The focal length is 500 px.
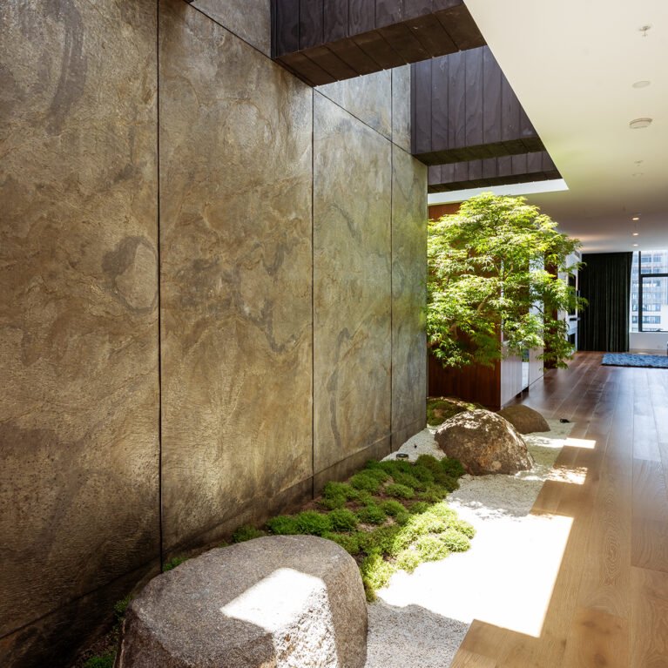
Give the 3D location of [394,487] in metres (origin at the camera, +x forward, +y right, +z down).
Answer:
(3.22, 0.39, 0.98)

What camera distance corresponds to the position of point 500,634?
185 centimetres

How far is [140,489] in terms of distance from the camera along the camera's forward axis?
1.96 metres

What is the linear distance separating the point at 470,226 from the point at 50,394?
169 inches

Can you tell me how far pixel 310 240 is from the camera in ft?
9.83

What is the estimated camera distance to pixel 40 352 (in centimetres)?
161

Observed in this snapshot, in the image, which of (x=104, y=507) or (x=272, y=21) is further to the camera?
(x=272, y=21)

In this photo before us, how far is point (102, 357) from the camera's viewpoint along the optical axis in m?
1.80

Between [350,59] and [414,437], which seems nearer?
[350,59]

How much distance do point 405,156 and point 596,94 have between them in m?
1.53

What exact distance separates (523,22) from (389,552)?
261 cm

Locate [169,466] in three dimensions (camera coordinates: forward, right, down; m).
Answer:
(2.09, -0.68, 0.55)

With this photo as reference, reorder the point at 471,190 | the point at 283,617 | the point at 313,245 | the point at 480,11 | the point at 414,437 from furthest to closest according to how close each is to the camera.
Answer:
1. the point at 471,190
2. the point at 414,437
3. the point at 313,245
4. the point at 480,11
5. the point at 283,617

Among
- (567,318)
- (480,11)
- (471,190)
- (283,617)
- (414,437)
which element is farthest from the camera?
(567,318)

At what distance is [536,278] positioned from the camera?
4.87 m

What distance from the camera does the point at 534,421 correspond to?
4902 millimetres

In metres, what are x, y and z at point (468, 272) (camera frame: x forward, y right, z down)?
(5.50, 1.47, -0.68)

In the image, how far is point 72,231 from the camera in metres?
1.68

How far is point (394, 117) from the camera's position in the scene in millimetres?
4023

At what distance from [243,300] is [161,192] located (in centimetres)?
65

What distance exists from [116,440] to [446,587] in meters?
1.50

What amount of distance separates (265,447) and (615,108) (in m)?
3.09

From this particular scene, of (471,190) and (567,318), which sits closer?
(471,190)
